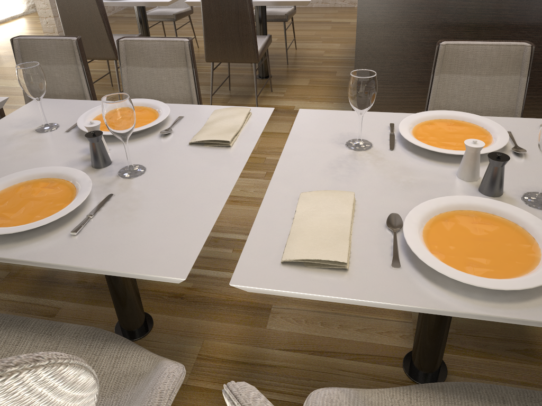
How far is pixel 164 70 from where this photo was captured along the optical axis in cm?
217

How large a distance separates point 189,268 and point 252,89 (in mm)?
3284

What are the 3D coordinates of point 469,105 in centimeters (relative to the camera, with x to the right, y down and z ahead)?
(82, -32, 195)

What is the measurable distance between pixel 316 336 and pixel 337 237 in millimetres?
874

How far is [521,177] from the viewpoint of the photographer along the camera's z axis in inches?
49.5

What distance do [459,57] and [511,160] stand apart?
0.71 metres

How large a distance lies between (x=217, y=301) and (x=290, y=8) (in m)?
3.71

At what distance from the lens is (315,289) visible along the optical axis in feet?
3.05

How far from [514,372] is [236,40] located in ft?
8.75

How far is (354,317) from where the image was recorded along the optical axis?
185 centimetres

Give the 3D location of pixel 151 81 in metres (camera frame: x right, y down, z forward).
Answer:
(-0.56, -0.48, 2.20)

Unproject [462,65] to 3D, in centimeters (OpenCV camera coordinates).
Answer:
(77, -48, 190)

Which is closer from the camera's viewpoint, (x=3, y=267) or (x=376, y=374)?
(x=376, y=374)

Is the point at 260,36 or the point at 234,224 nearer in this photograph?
the point at 234,224

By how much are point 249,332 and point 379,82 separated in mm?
1936

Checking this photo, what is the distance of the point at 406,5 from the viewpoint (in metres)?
2.80

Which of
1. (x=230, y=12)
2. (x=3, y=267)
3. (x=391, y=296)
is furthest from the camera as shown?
(x=230, y=12)

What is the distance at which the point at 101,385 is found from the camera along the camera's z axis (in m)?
1.06

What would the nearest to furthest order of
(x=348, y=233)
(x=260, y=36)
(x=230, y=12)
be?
(x=348, y=233) < (x=230, y=12) < (x=260, y=36)

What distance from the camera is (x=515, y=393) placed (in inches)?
38.7

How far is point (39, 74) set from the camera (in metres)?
1.56

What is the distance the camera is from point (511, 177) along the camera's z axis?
1258 millimetres

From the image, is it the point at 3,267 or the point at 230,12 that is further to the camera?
the point at 230,12
